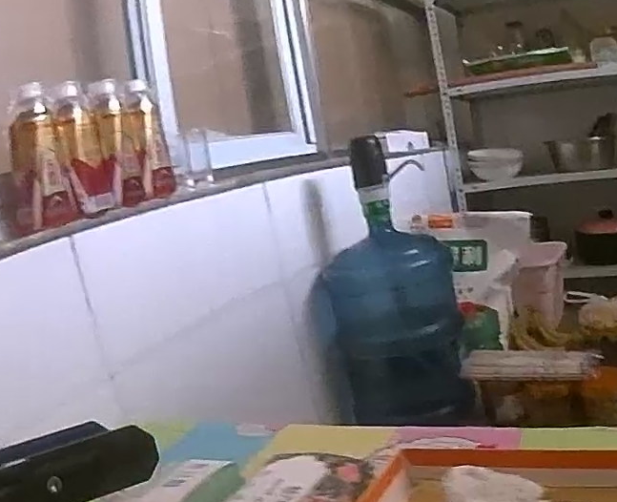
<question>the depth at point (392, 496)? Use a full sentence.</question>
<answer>The depth at point (392, 496) is 0.40 m.</answer>
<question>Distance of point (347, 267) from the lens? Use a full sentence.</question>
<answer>Measured from the camera, point (347, 267) is 1.18 m away.</answer>
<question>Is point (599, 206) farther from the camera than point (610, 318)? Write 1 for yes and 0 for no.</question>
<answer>1</answer>
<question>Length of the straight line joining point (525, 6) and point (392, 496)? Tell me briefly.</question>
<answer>Straight-line distance, point (525, 6) to point (392, 496): 2.21 m.</answer>
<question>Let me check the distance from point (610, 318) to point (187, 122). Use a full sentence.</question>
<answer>The vector from point (610, 318) to point (187, 122) has a length of 1.11 m.</answer>
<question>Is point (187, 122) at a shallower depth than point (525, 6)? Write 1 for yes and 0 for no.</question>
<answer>1</answer>
